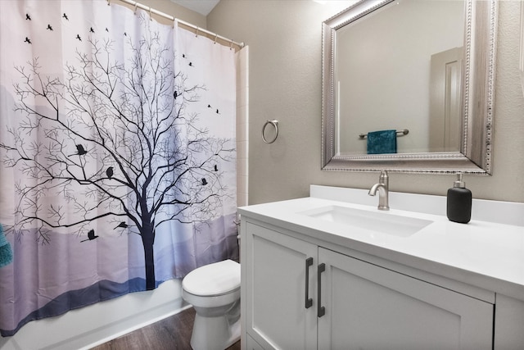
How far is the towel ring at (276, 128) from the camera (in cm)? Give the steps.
Edges: (270, 120), (270, 144)
Actual size ≈ 16.9 cm
Apparent size = 144 − 120 = 24 px
Focal length ≈ 240 px
Distance from the camera = focal length × actual size / apparent size = 240 × 16.9 / 24 = 169.0 cm
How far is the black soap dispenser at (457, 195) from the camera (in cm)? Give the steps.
Edges: (459, 173), (459, 223)
Actual size ≈ 17.2 cm
Apparent size = 223 − 173 = 50 px
Distance from the camera = focal length × actual size / apparent size = 240 × 17.2 / 50 = 82.6 cm
